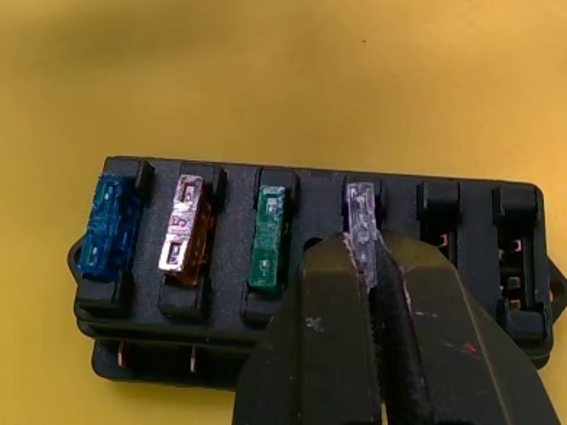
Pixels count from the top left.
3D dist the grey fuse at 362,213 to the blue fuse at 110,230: 5.1cm
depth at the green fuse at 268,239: 11.4cm
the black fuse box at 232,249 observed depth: 11.9cm
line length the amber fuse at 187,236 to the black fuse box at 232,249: 1.0cm
